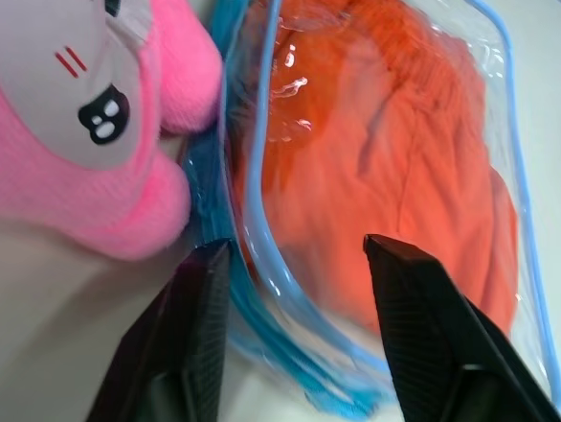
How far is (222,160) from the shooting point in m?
0.112

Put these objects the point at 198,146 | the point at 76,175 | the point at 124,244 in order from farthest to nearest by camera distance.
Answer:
the point at 198,146 → the point at 124,244 → the point at 76,175

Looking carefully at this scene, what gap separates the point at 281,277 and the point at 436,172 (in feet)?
0.343

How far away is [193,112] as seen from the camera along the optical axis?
0.409 ft

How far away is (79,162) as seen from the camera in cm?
7.7

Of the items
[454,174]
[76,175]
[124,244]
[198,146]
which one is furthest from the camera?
[454,174]

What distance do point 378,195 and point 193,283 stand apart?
0.092 meters

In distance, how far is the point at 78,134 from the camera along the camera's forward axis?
2.96 inches

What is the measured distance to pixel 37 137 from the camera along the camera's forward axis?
0.069 m

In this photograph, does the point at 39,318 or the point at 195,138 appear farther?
the point at 195,138

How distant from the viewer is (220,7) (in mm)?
159

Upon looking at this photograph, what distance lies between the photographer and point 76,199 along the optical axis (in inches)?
3.19

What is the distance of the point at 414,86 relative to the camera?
0.182 meters

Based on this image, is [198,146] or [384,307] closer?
[384,307]

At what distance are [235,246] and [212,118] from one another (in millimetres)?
52

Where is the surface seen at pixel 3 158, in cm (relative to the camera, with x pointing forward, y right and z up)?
(6.8, -5.0, 0.9)

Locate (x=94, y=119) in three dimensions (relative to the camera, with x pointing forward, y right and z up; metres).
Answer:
(0.076, -0.037, 0.018)

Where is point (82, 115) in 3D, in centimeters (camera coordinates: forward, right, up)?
(7.8, -4.0, 2.0)

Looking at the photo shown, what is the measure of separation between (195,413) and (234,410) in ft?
0.188

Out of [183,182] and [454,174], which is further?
[454,174]

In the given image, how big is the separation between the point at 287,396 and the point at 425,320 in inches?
3.00

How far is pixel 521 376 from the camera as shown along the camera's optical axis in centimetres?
6.0
